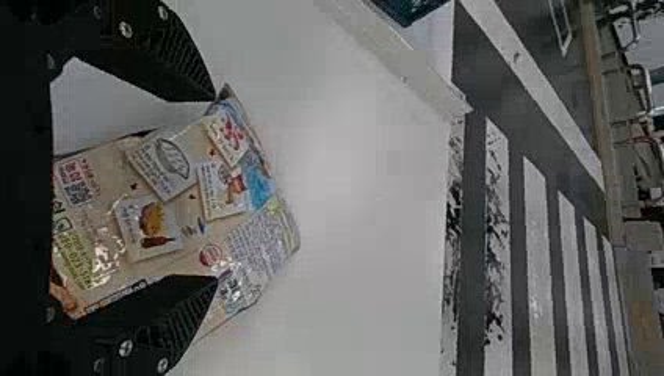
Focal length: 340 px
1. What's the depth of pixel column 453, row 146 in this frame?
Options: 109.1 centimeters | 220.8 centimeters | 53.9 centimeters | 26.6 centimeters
220.8 centimeters
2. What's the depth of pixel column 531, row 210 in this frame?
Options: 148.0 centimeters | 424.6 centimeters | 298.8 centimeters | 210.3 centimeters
298.8 centimeters
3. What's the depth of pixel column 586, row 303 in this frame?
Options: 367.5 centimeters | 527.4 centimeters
367.5 centimeters
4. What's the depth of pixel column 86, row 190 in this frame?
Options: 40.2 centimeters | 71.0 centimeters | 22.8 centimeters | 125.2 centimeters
22.8 centimeters
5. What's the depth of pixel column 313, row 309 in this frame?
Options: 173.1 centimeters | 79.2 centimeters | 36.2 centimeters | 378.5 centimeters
36.2 centimeters
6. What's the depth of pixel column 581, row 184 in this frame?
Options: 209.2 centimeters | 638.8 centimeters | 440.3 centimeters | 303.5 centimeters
440.3 centimeters
